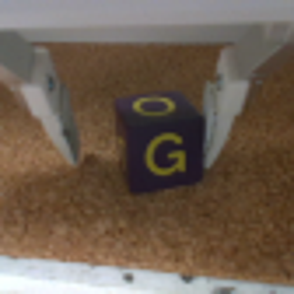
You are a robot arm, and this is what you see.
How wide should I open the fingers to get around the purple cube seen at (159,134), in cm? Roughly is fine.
~4 centimeters
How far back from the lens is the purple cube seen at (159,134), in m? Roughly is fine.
~0.16 meters
